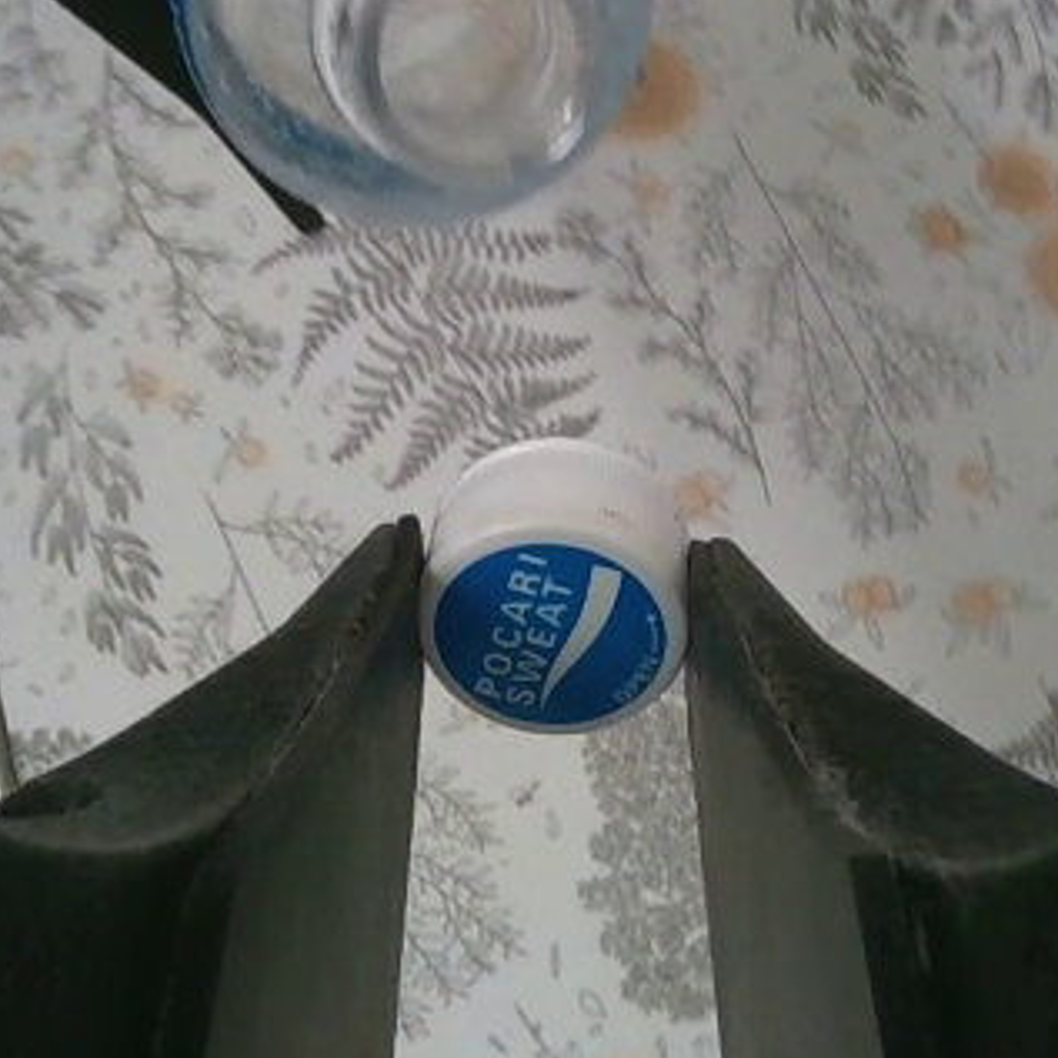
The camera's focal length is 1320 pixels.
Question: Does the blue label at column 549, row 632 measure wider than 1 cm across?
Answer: yes

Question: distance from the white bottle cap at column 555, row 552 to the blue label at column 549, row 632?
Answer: 1.0 cm

